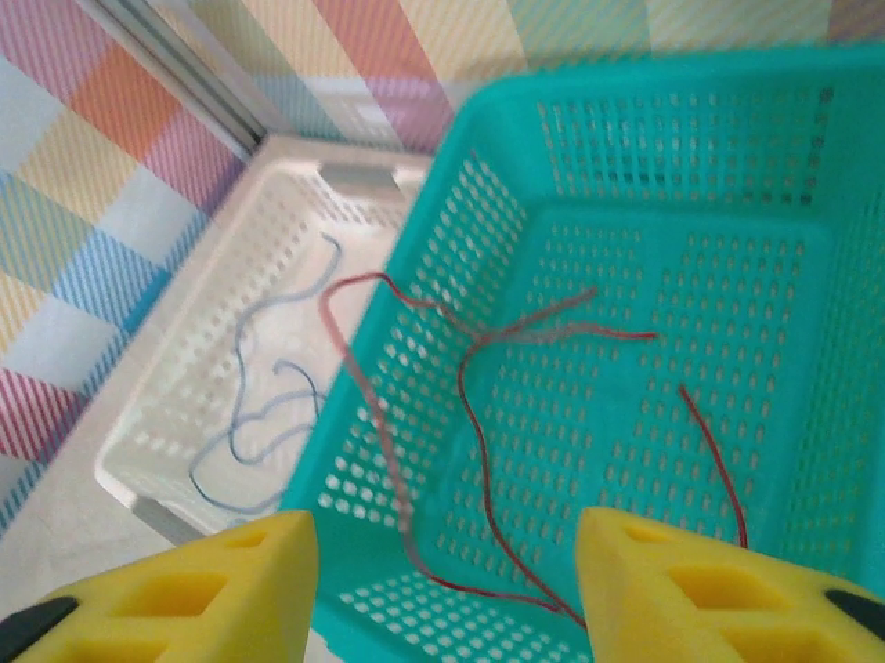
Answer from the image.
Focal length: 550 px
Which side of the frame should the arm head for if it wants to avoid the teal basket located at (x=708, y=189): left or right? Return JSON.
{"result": "left"}
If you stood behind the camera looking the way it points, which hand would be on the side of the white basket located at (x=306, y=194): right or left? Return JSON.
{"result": "left"}
